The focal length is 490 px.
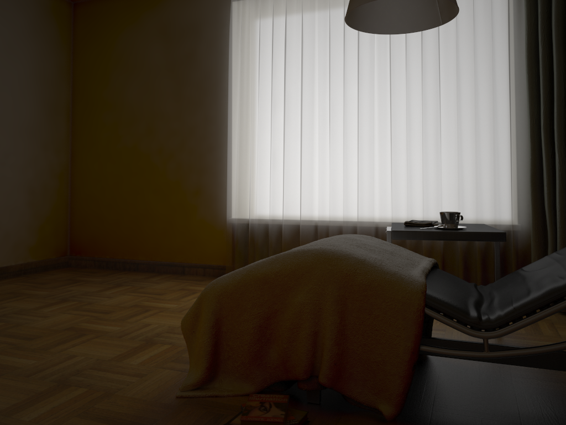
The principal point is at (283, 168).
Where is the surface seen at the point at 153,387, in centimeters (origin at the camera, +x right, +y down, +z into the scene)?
(-47, 79, 176)

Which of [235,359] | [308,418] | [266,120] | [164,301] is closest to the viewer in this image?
[308,418]

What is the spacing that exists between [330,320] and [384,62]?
7.52 feet

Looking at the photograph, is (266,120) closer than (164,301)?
No

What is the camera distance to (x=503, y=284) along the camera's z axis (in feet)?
6.03

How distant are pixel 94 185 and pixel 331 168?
226 cm

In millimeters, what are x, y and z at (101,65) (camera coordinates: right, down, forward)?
(-1652, -938, 4456)

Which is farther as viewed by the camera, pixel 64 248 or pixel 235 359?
pixel 64 248

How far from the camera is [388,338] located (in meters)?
1.53

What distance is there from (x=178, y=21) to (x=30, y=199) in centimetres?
196

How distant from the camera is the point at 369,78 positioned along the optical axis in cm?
347

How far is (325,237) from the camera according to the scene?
11.7ft

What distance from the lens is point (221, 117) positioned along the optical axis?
13.1 ft

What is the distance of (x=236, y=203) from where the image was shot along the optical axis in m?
3.78

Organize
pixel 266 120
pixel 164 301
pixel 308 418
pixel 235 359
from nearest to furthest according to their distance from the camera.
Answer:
pixel 308 418 < pixel 235 359 < pixel 164 301 < pixel 266 120

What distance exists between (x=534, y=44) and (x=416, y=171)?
106 centimetres

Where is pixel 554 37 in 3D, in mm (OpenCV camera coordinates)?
(1572, -758, 2824)

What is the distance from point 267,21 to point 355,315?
9.09ft

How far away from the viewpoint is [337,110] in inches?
140

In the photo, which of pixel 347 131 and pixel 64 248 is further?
pixel 64 248

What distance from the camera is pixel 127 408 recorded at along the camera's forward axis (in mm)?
1594

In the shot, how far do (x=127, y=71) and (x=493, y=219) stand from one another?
10.6ft

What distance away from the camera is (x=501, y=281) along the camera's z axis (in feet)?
6.22
